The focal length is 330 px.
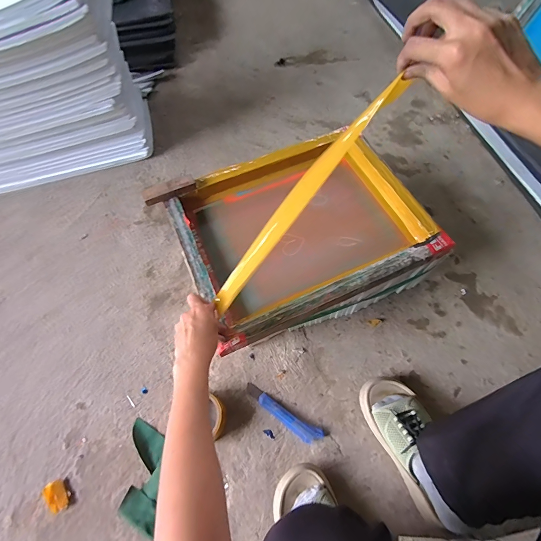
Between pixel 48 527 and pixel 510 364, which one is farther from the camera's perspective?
pixel 510 364

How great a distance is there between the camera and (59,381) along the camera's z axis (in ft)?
2.138

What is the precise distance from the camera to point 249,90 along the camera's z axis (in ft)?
3.555

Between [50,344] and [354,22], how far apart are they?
1402mm

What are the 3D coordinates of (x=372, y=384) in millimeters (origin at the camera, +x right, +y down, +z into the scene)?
(190, 212, 607)

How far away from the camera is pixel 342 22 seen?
119.8 centimetres

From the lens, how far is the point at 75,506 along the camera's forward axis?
559mm

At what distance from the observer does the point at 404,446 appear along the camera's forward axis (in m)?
0.534

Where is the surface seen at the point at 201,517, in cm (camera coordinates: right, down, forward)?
(-5.3, 19.2, 25.3)

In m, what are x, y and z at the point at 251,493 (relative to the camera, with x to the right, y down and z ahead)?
(-0.032, 0.384, 0.561)

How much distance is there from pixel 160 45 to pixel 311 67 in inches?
20.85

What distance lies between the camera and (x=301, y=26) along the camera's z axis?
1235 mm

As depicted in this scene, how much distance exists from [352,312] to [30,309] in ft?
2.354

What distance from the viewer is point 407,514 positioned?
54.4 centimetres

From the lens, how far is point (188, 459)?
28.6 cm

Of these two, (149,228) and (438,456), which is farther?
(149,228)

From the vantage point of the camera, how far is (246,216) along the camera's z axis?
0.665 m

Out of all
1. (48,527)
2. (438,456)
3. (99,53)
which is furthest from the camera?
(99,53)

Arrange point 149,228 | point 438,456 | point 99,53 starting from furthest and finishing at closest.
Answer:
point 149,228 → point 99,53 → point 438,456

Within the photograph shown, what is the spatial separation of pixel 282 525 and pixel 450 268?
0.683 meters

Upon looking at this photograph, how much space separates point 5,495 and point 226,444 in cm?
38.7

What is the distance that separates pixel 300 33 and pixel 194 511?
1433 millimetres

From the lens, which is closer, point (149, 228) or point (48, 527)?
point (48, 527)
